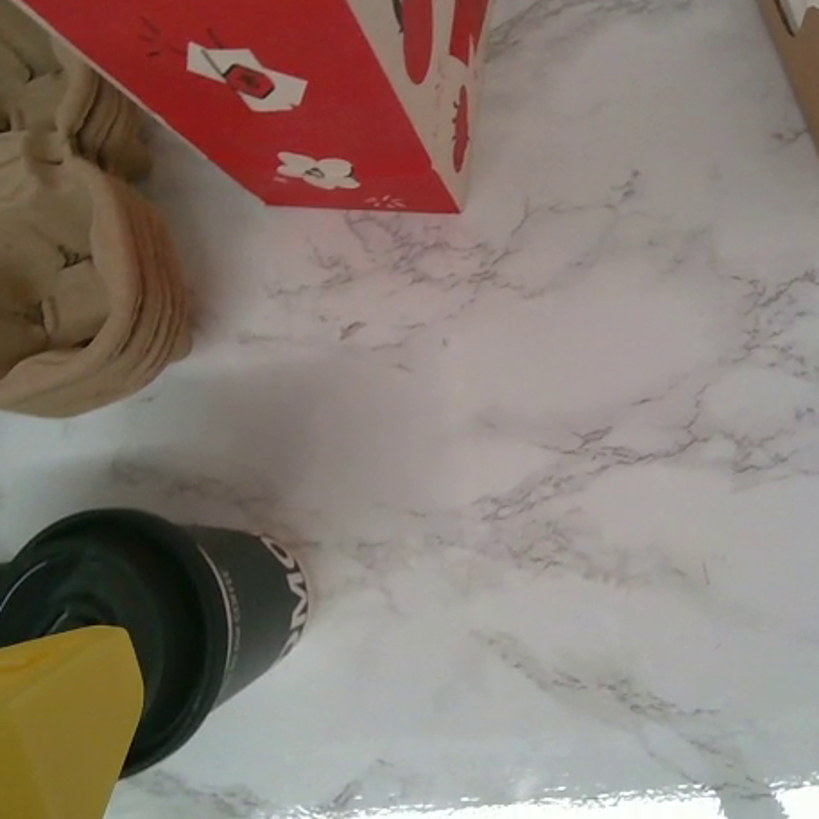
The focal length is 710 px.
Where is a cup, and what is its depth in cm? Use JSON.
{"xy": [206, 599], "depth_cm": 23.3}
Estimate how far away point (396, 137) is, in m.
0.27
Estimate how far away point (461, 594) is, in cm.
32.4
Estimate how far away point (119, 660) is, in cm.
9.0
